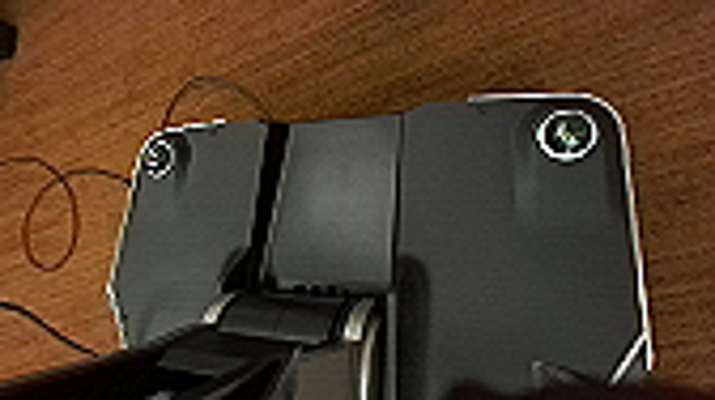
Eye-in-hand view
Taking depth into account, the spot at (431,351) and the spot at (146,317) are 37.8 cm apart.
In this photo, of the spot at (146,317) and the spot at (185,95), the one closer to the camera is the spot at (146,317).
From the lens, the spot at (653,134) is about 57.6 cm away.
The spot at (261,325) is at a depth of 35.8 cm.
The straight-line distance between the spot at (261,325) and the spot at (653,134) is 61.5 cm.
